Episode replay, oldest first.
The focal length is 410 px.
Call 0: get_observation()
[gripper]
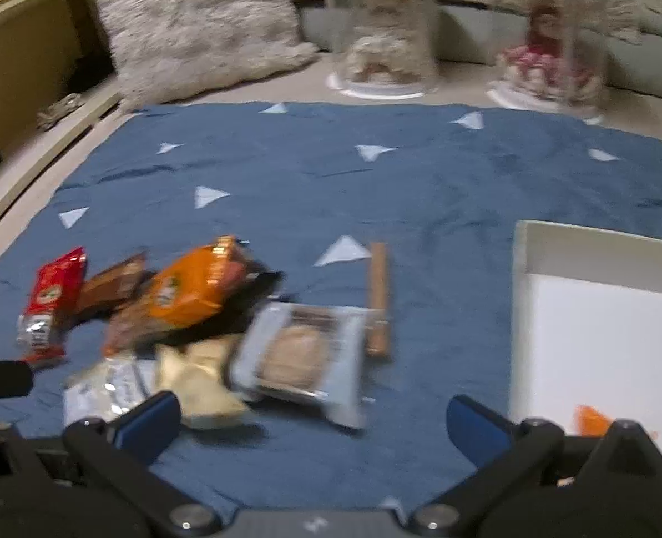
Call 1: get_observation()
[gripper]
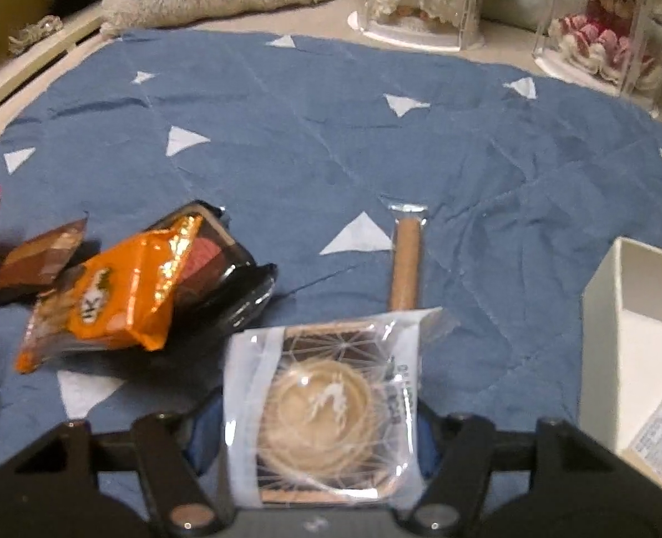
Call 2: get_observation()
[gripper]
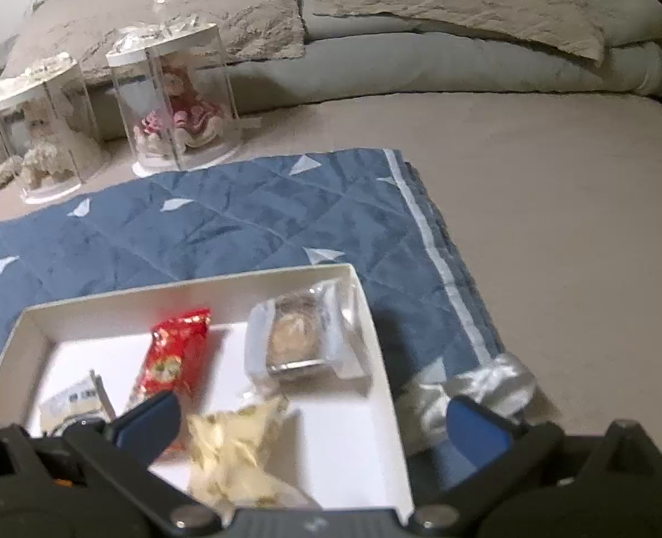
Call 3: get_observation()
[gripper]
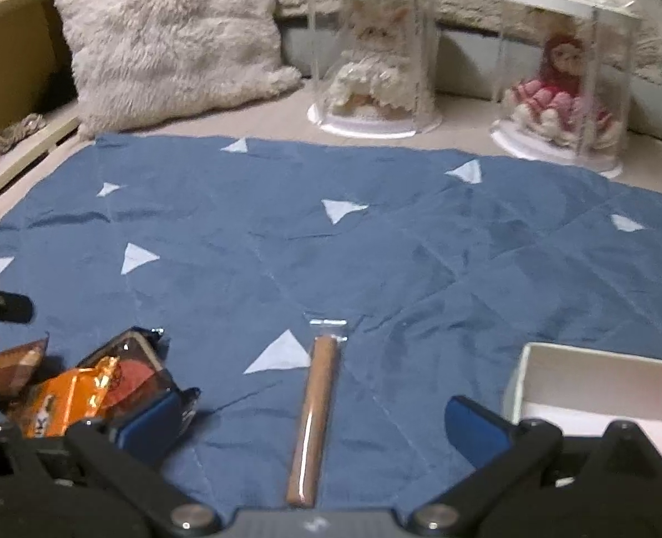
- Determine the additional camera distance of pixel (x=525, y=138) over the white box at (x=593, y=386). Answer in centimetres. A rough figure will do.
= 28
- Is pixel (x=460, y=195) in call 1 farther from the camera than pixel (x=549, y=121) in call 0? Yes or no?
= No
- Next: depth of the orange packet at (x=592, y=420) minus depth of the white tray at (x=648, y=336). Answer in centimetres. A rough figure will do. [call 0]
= -4
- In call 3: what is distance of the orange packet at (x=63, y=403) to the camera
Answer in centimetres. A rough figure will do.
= 16
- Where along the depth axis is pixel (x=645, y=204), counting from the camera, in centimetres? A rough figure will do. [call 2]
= 49
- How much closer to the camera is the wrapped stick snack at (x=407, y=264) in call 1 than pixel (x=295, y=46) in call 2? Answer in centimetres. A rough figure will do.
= 51
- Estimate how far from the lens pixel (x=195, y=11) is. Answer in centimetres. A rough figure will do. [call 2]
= 68
